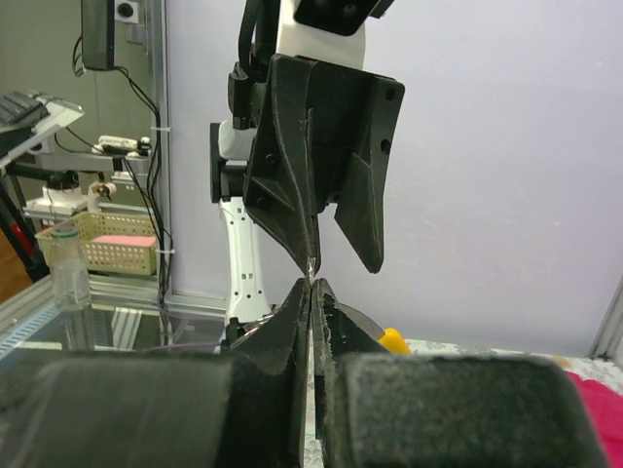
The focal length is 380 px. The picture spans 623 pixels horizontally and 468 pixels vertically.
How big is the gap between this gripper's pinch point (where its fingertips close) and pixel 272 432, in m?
0.099

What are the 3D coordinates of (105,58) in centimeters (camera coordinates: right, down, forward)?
(-31.4, -26.9, 56.6)

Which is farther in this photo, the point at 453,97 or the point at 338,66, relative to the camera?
the point at 453,97

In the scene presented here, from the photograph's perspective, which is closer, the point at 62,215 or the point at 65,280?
the point at 65,280

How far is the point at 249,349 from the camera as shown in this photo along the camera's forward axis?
79mm

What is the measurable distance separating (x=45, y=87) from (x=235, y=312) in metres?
2.408

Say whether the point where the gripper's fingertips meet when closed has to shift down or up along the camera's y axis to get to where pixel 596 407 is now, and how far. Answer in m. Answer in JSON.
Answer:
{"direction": "down", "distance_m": 0.265}

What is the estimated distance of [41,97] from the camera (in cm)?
71.4

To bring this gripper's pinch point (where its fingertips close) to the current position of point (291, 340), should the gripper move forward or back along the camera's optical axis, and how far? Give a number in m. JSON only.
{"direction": "back", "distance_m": 0.064}

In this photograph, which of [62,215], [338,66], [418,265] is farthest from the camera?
[62,215]

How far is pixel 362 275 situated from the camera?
85.3 centimetres

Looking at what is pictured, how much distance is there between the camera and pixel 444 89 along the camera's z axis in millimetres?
715

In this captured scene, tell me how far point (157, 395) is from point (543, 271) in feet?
3.121

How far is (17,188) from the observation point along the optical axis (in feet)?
7.112

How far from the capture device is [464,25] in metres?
0.677

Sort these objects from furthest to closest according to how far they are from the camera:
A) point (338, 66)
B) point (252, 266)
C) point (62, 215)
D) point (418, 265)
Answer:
point (62, 215)
point (418, 265)
point (252, 266)
point (338, 66)

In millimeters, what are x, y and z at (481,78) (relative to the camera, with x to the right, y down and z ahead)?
(311, -298, 705)

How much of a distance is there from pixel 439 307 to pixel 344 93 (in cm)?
72.9

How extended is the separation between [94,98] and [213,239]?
1907 mm

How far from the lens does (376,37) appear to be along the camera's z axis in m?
0.691

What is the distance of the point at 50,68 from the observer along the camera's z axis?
214.5 cm

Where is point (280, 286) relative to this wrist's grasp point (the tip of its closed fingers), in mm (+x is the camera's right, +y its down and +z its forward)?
(-77, 90, 724)

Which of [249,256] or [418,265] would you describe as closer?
[249,256]

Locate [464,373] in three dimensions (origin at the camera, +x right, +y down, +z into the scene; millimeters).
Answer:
(13, 12, 33)

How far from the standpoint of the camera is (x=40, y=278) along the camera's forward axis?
152.2cm

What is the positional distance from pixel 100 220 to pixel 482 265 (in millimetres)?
1072

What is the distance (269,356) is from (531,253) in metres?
0.881
